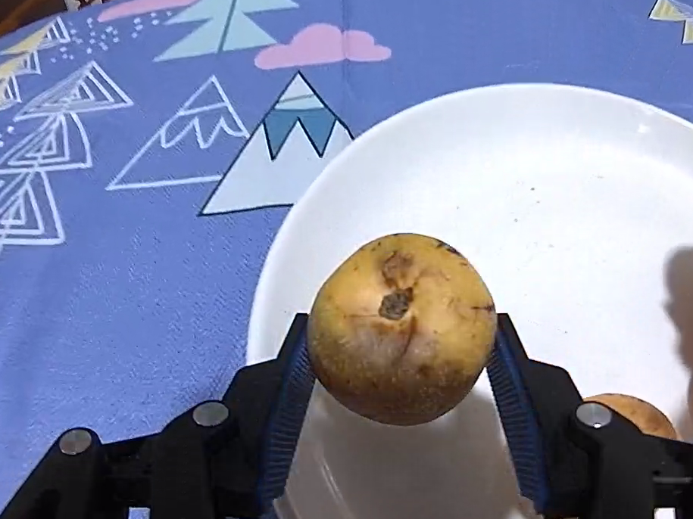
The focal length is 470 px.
Mirror this picture across its horizontal midline: is the white plate at column 586, row 203 now right or left of centre? right
If I poke the white plate at column 586, row 203 on its right side, will it slide toward the centre of the photo? yes
